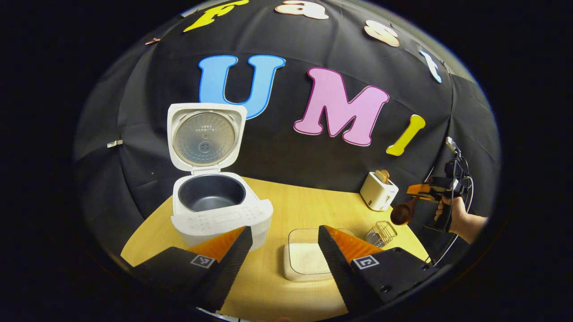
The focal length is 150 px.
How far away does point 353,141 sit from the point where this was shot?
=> 56.2 cm
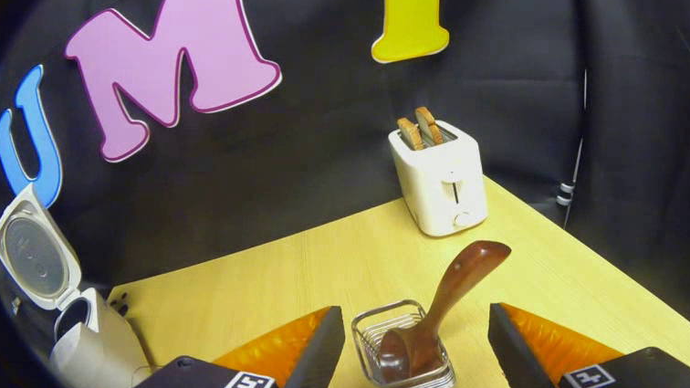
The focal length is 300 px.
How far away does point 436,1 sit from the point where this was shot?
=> 39.5 cm
